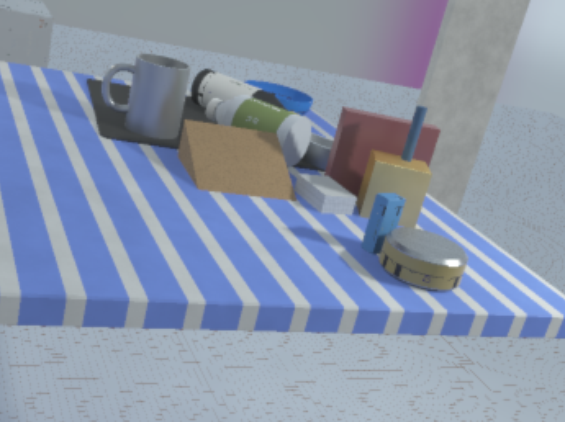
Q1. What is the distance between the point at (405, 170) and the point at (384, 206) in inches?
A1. 4.7

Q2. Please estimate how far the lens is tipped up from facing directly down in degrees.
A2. 71

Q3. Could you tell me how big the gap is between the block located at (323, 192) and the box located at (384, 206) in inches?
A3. 3.4

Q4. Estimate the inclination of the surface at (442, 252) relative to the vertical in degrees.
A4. 89

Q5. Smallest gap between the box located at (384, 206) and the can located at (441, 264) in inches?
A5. 0.3

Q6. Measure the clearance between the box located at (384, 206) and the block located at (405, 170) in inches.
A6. 3.3

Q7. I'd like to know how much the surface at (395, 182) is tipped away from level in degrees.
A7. 90

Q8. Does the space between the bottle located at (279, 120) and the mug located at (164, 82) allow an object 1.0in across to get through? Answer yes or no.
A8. yes

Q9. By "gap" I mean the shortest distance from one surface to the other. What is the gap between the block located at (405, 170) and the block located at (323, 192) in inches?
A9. 0.4

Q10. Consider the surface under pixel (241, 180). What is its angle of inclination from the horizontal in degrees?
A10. 23

